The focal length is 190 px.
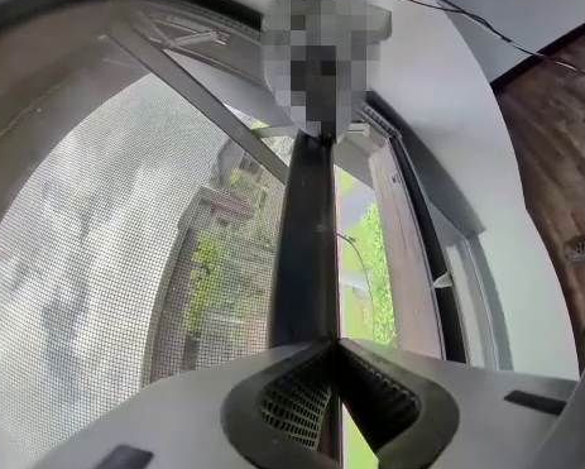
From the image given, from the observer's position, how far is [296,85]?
0.489ft

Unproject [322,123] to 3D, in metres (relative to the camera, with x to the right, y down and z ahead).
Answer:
(0.025, -0.107, 0.168)

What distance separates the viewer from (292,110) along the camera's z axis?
0.546 feet

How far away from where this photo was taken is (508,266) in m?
0.547

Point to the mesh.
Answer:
(67, 305)

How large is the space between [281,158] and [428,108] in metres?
0.427

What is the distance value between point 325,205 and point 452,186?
0.715m

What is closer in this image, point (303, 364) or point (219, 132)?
point (303, 364)

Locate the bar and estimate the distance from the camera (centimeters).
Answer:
(305, 242), 13.0 centimeters

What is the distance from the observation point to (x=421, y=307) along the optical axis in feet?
0.778

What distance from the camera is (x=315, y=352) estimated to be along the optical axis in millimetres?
91

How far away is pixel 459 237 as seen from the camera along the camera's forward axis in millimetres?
780

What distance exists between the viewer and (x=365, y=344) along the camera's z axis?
8.8 centimetres

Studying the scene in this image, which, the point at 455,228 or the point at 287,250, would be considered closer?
the point at 287,250

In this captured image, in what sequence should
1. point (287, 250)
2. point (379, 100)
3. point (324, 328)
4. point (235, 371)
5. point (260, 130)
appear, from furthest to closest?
1. point (260, 130)
2. point (379, 100)
3. point (287, 250)
4. point (324, 328)
5. point (235, 371)

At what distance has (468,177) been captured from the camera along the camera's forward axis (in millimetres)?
495

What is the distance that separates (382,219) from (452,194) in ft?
1.493

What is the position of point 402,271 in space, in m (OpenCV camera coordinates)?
(0.203, 0.068, 0.312)

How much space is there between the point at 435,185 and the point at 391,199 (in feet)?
1.163
